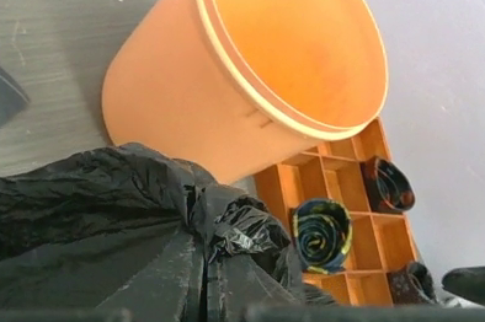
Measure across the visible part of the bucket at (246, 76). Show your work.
True size ≈ 21.6 cm
Edge pixels: (159, 1), (345, 138)
Size in pixels = sqrt((345 - 159)^2 + (138 - 1)^2) = 231 px
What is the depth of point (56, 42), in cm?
62.5
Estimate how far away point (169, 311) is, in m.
0.077
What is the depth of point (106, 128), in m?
0.623
